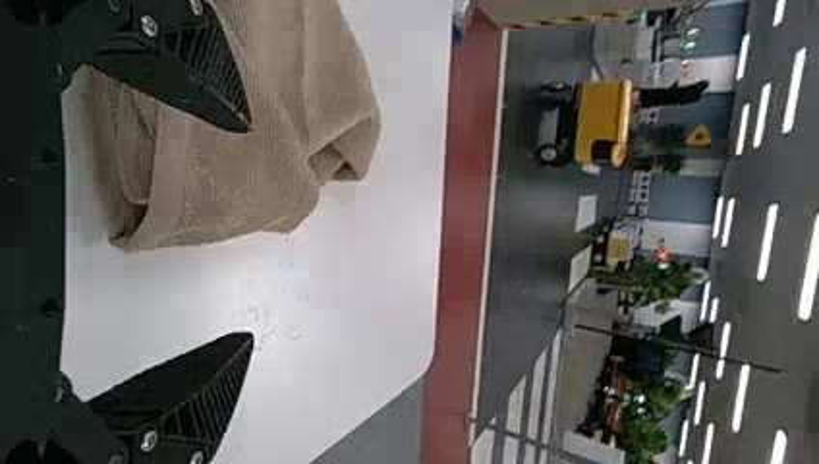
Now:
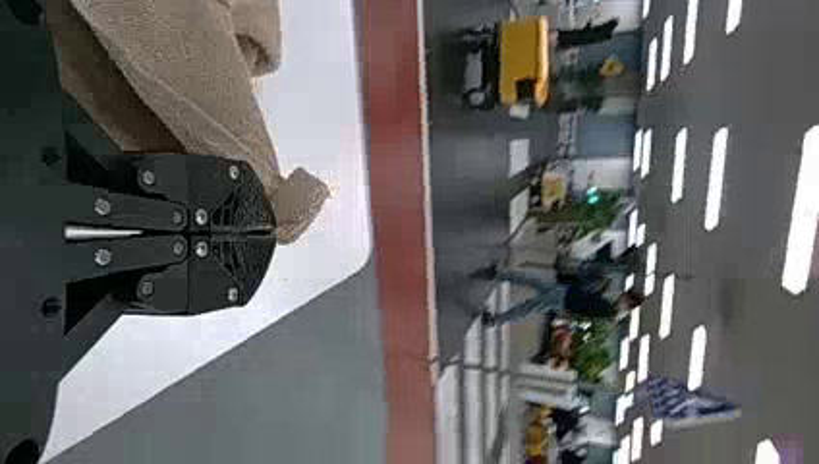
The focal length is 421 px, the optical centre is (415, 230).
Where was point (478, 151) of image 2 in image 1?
[544, 206]
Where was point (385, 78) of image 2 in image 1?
[460, 132]
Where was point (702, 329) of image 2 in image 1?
[781, 435]
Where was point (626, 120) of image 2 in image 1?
[708, 184]
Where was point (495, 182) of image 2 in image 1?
[558, 238]
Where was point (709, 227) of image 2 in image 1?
[803, 316]
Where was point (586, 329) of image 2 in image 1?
[641, 403]
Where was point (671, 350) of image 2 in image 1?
[743, 448]
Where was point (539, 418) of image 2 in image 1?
out of view
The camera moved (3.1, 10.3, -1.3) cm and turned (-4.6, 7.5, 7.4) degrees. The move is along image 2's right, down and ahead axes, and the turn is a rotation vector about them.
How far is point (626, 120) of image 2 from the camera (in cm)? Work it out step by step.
Match in image 1: (708, 184)
Lens distortion: small
Without the rotation = (708, 184) rotated by (4.6, -7.5, -7.4) degrees = (627, 122)
Shift in y = 122 − 120 = 2 px, too small to triangulate
Depth by eye ≈ 1362.1 cm
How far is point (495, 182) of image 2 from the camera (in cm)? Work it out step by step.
Match in image 1: (558, 238)
Lens distortion: small
Without the rotation = (558, 238) rotated by (4.6, -7.5, -7.4) degrees = (497, 190)
Shift in y = 190 − 182 = 8 px, too small to triangulate
Depth by eye ≈ 553.0 cm
